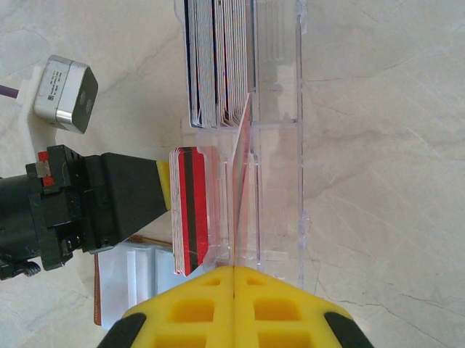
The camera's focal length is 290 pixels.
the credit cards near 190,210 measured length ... 8.6 centimeters.
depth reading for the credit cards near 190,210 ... 19.4 centimeters.
